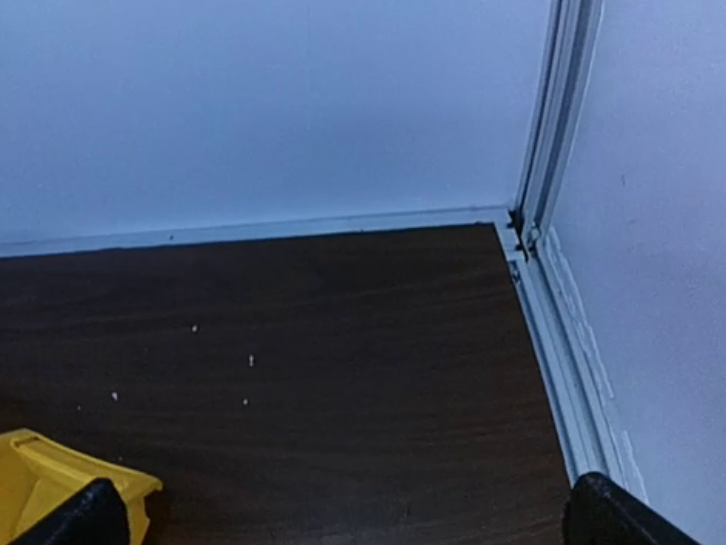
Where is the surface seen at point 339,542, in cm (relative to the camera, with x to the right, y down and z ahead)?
(-1.4, 17.1, 30.1)

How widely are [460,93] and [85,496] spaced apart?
0.41 m

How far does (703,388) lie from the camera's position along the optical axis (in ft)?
0.85

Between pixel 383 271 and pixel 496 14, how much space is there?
0.23m

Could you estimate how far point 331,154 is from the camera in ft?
1.49

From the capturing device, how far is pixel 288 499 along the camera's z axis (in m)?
0.32

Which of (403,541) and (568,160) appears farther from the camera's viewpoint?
(568,160)

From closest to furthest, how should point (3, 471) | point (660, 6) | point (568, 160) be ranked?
point (660, 6) → point (3, 471) → point (568, 160)

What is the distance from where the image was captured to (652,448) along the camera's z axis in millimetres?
313

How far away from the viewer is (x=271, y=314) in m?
0.42

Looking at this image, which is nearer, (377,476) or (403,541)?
(403,541)

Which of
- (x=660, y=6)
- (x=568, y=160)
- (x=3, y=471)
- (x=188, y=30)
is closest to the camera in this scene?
(x=660, y=6)

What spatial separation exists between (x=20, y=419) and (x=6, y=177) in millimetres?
249

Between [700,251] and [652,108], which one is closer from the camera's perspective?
[700,251]

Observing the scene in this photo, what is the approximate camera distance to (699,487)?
0.839 ft

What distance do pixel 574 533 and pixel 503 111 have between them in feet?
1.30

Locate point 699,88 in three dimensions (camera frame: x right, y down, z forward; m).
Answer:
(0.190, -0.099, 0.238)

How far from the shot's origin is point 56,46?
1.137 ft

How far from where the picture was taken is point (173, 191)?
1.549ft

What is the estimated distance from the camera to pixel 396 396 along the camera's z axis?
0.37 metres

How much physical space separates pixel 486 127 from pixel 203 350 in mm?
306

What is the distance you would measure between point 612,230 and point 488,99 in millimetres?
153

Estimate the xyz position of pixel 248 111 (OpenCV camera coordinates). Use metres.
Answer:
(-0.096, -0.134, 0.415)
